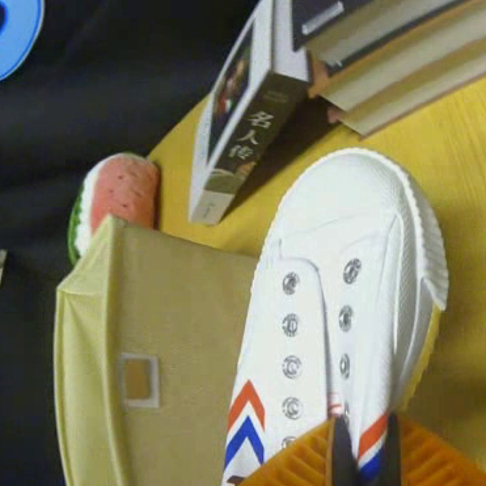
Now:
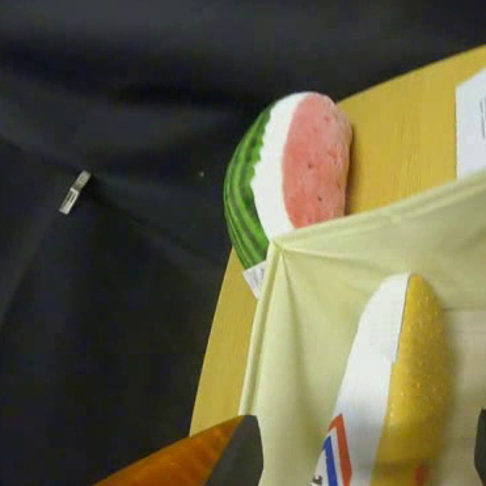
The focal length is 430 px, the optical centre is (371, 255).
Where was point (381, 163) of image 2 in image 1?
[172, 197]
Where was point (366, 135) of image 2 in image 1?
[167, 173]
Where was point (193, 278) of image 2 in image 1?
hidden
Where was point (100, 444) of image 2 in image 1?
hidden
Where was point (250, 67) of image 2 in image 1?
[81, 138]
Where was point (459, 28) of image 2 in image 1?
[218, 59]
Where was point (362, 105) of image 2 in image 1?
[163, 147]
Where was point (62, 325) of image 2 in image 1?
[21, 376]
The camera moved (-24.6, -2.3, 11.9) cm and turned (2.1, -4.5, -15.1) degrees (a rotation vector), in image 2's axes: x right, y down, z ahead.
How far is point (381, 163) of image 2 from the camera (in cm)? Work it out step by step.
Match in image 1: (172, 197)
Lens distortion: too large to triangulate
Depth by eye ~ 54.6 cm
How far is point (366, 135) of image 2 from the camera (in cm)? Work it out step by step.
Match in image 1: (167, 173)
Lens distortion: too large to triangulate
Depth by eye ~ 59.0 cm
